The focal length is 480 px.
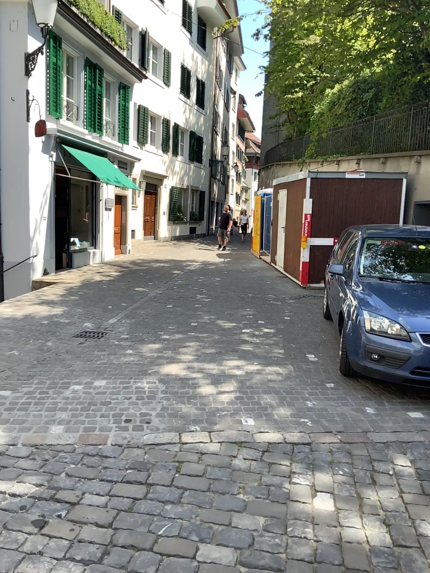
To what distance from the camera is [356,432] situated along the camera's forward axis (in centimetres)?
356

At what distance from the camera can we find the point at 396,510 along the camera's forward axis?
260 cm

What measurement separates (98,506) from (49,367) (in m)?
2.31

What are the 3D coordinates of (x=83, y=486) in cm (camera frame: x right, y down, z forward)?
(-76, 115, 272)

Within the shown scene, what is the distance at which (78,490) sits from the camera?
2678mm

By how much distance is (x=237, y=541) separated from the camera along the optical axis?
90.7 inches

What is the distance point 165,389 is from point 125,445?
3.28 feet

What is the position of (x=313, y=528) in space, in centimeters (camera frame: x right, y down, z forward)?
(50, 124, 243)

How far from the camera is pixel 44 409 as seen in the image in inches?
146

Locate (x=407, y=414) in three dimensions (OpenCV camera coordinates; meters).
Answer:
(1.56, 1.05, 3.87)

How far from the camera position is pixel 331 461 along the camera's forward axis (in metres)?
3.12

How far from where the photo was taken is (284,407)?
3.94 meters

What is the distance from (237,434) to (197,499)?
0.86 meters

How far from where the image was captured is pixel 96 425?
3.48 metres

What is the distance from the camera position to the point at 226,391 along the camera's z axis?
4203mm

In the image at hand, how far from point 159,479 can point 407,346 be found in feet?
7.52
